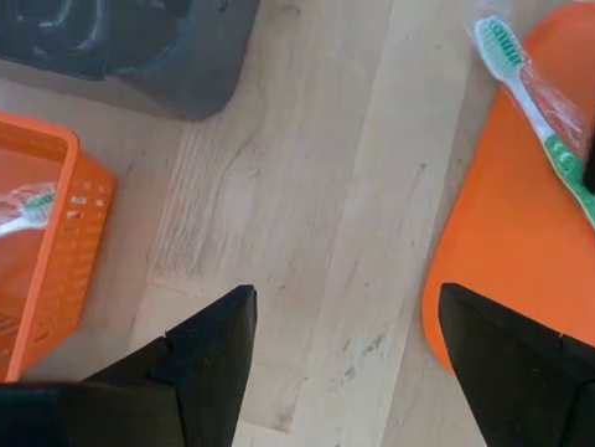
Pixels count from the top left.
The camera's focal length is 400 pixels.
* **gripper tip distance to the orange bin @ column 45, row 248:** 0.124 metres
